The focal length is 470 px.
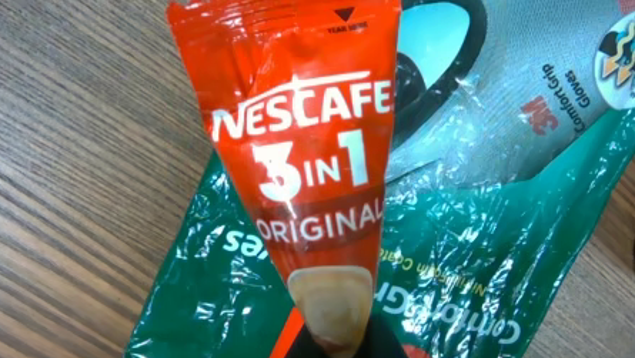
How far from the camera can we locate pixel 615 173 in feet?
0.493

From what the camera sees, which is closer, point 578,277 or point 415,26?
point 415,26

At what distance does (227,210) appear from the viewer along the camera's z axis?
0.141 meters

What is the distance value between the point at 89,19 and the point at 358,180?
0.110 meters

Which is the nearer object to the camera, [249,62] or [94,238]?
[249,62]

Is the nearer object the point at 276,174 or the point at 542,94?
the point at 276,174

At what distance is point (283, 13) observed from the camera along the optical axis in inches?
2.80

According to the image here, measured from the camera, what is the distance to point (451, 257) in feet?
0.502

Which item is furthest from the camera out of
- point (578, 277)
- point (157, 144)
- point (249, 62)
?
point (578, 277)

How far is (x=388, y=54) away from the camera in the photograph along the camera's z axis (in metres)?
0.072

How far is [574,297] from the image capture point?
17.9 cm

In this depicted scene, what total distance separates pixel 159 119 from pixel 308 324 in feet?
0.315

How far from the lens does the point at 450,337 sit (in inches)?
6.35

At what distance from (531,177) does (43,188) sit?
15.7 cm

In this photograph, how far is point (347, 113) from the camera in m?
0.073

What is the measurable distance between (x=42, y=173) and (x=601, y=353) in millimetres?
223

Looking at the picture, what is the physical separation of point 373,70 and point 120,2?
0.333 ft

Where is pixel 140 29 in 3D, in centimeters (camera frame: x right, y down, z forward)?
(-5.3, -4.5, 14.2)

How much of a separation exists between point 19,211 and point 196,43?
4.50 inches

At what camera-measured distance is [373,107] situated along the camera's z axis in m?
0.073

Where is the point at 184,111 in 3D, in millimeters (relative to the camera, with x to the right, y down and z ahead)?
(-42, -21, 149)

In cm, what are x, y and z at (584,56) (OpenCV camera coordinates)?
(8.2, -3.8, 13.6)

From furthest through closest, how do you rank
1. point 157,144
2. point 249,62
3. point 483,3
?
point 157,144 > point 483,3 > point 249,62
